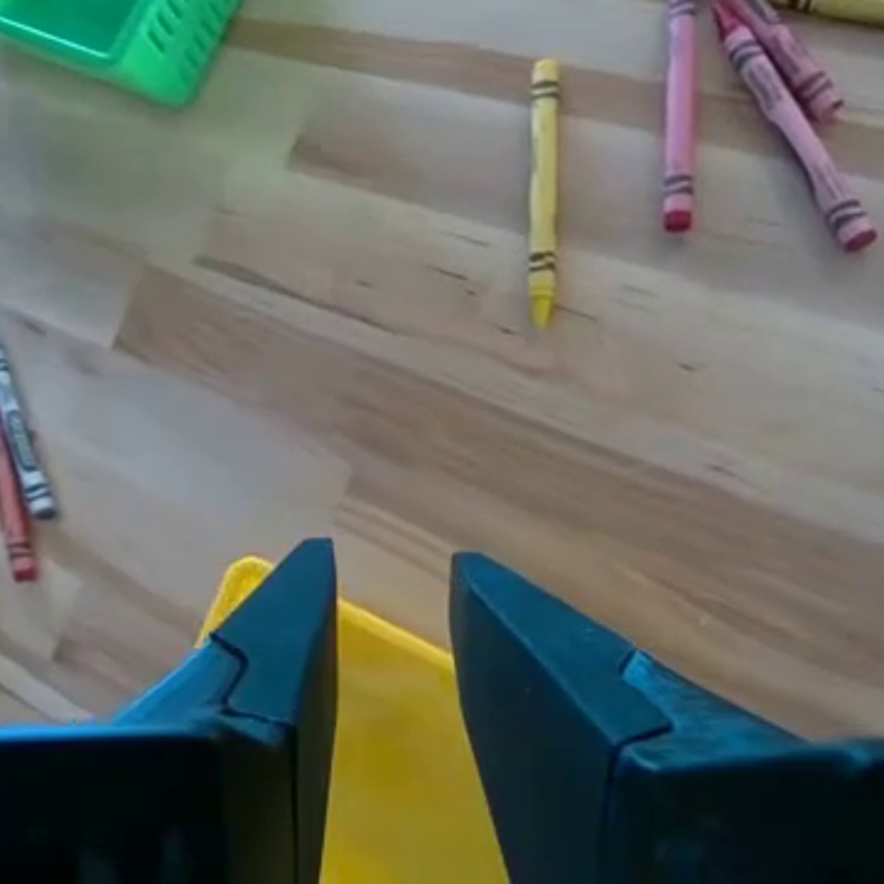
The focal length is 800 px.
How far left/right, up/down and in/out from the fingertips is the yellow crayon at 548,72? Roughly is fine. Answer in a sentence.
For the jaws to reach the yellow crayon at 548,72, they need to travel 6 cm to the right, 8 cm up and 20 cm forward.
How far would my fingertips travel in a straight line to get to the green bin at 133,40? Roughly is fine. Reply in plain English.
Straight-line range from the fingertips to the green bin at 133,40: 24 cm.
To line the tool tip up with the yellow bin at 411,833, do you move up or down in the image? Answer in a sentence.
To aim directly at the yellow bin at 411,833, the end effector must shift, in its own camera frame, down.
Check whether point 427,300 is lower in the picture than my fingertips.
No.
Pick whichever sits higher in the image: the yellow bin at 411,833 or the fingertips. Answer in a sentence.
In the image, the fingertips appear higher than the yellow bin at 411,833.
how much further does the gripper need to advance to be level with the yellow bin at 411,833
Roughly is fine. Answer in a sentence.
In the gripper's forward direction, the gap from the tips to the yellow bin at 411,833 measures 10 cm.
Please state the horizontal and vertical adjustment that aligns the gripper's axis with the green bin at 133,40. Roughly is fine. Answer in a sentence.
It's 8 cm to the left and 9 cm up in the gripper's frame.
